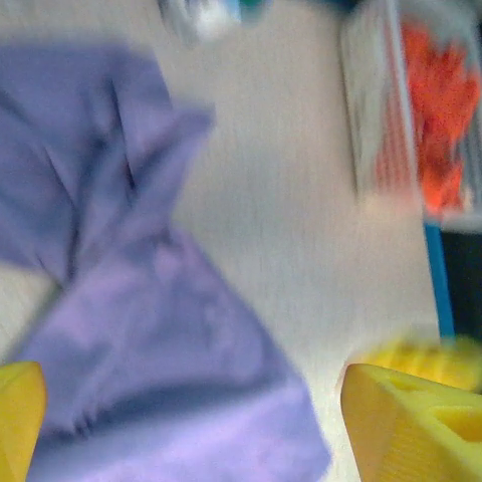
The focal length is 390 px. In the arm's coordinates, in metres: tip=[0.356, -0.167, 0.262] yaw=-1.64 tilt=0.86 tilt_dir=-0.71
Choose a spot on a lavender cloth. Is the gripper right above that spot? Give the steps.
Lavender cloth: at (147, 332)
Going straight down, the gripper lands at: (6, 333)
Gap right in the image ≈ 0.120 m
Gap up in the image ≈ -0.002 m
Image right, in the arm's axes = (cos(yaw), sin(yaw)) = (cos(-1.64), sin(-1.64)) = (-0.069, -0.998)
Image up, in the arm's axes = (-sin(yaw), cos(yaw)) = (0.998, -0.069)
Move = gap right × image right + gap up × image up = 0.120 × (-0.069, -0.998) + (-0.002) × (0.998, -0.069) = (-0.010, -0.120) m
Goal = tip + move = (0.356, -0.167) + (-0.010, -0.120) = (0.346, -0.287) m
Distance to move = √((-0.010)² + (-0.120)²) = 0.120 m
Lined up (within 0.02 m)? 0.120 ≥ 0.02, so no
